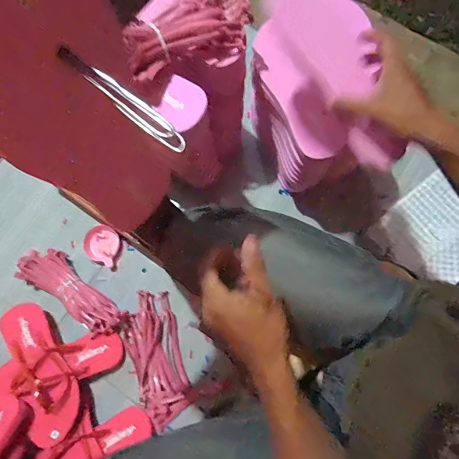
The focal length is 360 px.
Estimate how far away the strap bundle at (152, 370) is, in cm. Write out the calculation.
Endpoints: (139, 291), (175, 416)
True span ≈ 24.8 cm
Span in pixels = √((175 − 139)² + (416 − 291)²) = 130 px
Distance from the camera = focal length × true span / span in pixels = 360 × 24.8 / 130 = 68.7 cm
